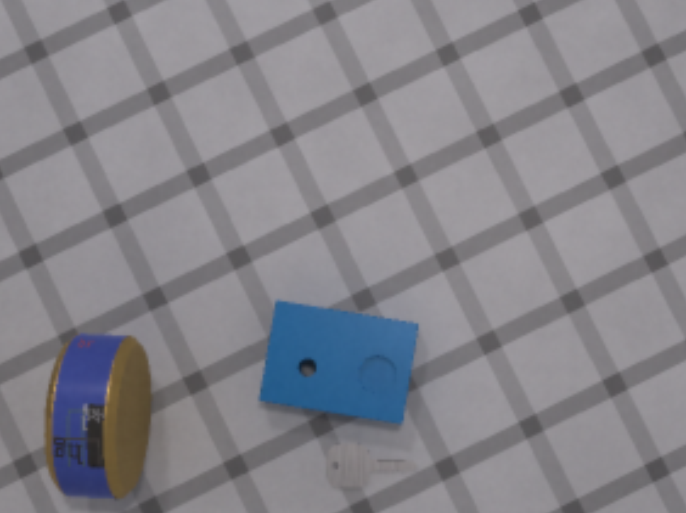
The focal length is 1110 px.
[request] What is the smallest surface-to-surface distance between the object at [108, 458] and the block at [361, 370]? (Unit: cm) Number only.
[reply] 6.2
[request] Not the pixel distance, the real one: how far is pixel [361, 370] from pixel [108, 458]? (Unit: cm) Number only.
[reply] 14.4
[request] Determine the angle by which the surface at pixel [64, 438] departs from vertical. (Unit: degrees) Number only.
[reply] 75
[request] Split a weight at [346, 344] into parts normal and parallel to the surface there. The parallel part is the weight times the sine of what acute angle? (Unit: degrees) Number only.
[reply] 0
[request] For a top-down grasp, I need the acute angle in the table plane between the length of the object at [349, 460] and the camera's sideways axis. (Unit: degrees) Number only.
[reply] 1
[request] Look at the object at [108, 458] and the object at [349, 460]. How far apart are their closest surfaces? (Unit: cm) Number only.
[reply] 9.9
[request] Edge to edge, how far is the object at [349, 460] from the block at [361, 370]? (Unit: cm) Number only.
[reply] 1.6
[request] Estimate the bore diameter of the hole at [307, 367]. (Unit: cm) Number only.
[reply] 1.0
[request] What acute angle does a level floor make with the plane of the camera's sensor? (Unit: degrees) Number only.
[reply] 7
